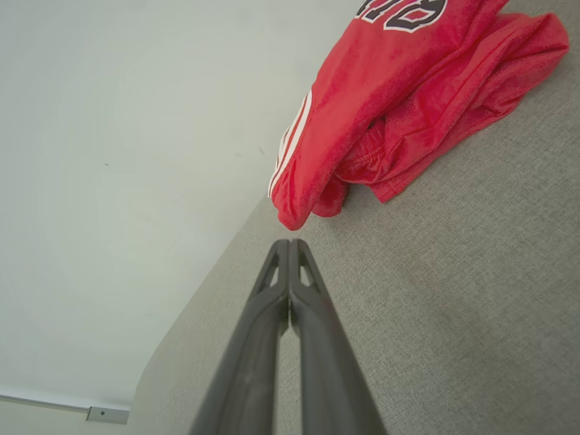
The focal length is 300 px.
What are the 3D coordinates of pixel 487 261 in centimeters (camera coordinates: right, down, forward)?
(10.1, 2.3, 14.8)

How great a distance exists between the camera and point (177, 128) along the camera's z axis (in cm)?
56.3

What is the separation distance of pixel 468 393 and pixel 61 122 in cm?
67.6

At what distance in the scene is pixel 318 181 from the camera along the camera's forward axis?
19.1 cm

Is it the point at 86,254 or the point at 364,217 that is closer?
the point at 364,217

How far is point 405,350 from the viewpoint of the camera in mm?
166

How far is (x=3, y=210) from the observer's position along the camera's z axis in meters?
0.593

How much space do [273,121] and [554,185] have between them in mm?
506

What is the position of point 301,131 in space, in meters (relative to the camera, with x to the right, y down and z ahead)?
(0.009, -0.064, 0.221)

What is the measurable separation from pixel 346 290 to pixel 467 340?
0.284 ft

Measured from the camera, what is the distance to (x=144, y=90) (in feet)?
1.704

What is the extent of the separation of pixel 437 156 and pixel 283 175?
0.105m

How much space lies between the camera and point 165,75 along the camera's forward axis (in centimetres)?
51.1

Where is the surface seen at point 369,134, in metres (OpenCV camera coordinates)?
(0.051, -0.053, 0.188)

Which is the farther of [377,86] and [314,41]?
[314,41]

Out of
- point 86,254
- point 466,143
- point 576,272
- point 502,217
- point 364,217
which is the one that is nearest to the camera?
point 576,272

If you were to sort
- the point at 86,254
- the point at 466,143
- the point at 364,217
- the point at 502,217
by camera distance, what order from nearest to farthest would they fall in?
the point at 502,217 → the point at 466,143 → the point at 364,217 → the point at 86,254

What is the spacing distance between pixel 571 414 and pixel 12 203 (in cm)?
83.0

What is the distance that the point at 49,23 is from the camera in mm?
440

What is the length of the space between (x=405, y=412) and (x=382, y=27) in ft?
0.773

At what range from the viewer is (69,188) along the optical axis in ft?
1.949

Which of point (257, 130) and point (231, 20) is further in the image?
point (257, 130)

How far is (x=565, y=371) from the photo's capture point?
0.111m
